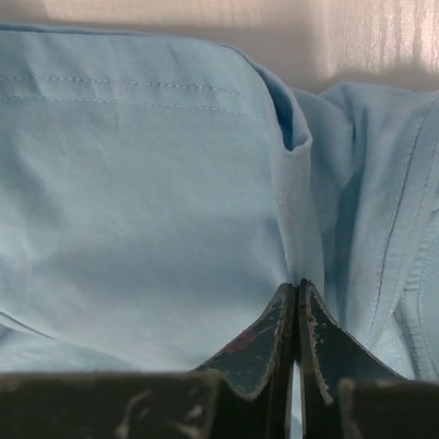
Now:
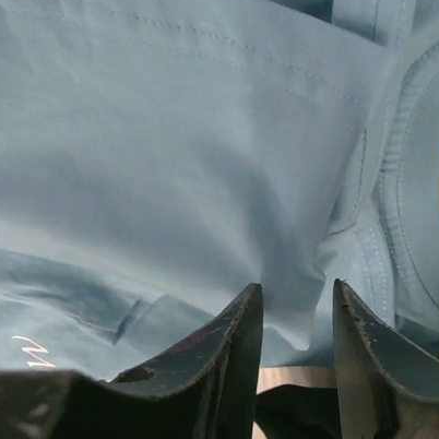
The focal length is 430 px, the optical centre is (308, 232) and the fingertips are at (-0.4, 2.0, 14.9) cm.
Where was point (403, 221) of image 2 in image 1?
[424, 328]
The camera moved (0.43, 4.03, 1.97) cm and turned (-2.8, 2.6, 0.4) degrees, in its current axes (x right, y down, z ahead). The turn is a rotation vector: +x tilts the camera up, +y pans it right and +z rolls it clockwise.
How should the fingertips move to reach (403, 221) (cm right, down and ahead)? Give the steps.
Same point in image 1: (424, 328)
Lens distortion: small
Without the rotation = (424, 328) rotated by (2.8, -2.6, -0.4) degrees = (403, 305)
Disparity in y = 305 - 221 = 84 px
Pixels from centre = 305 - 232 = 73 px
Depth = (focal length * move down - pixels from centre * move ahead) / disparity = (430 * 4.03 - 73 * 1.97) / 84 = (1732.9 - 143.81) / 84 = 1589.09 / 84 = 18.9 cm
Right of the camera = (x - centre x) * depth / focal length = (403 - 308) * 18.9 / 430 = 4.2 cm
Down from the camera = (y - centre y) * depth / focal length = (221 - 232) * 18.9 / 430 = -0.5 cm
Offset = (right, down, depth) - fingertips = (4.2, -0.5, 18.9) - (-0.4, 2.0, 14.9) = (4.6, -2.5, 4.0) cm
Between the fingers? no
